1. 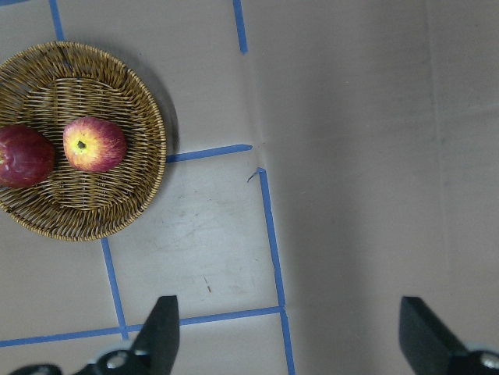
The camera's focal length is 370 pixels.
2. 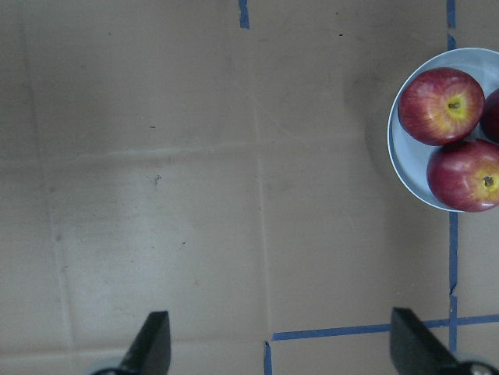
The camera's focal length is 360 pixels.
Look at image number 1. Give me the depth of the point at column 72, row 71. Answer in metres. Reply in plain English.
From where the picture was taken, the point at column 72, row 71 is about 0.470m away.

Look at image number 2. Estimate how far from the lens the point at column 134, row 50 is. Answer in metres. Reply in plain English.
In camera coordinates, the point at column 134, row 50 has a depth of 0.409m.

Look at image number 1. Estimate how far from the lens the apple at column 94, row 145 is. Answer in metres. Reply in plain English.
The apple at column 94, row 145 appears at a camera distance of 0.438m.

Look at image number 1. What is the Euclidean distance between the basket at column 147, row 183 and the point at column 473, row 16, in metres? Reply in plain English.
The real-world distance between the basket at column 147, row 183 and the point at column 473, row 16 is approximately 0.467m.

